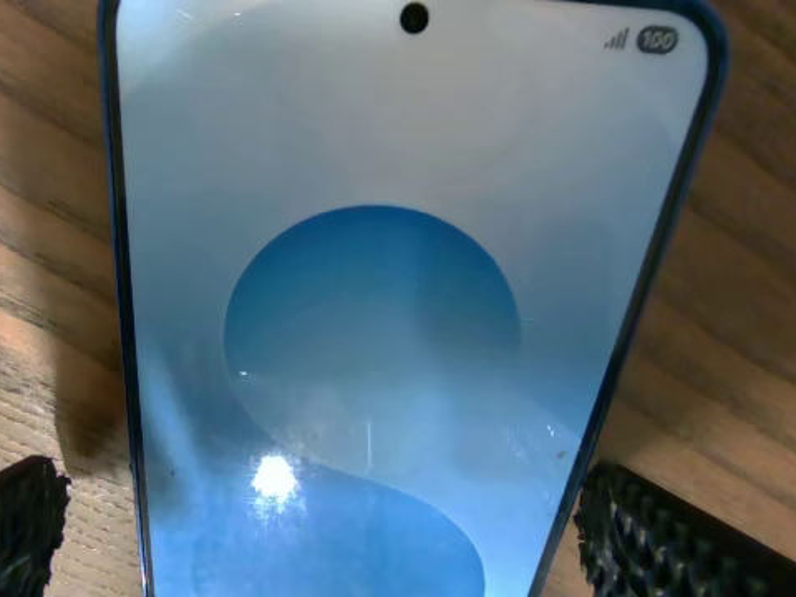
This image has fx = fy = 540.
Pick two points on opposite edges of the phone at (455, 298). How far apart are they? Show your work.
Real size: about 7.5 cm
Endpoints: (120, 298), (644, 298)
Size in the image = 644 - 120 = 524 px
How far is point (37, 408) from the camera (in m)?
0.096
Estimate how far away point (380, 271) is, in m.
0.075
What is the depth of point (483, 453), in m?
0.087
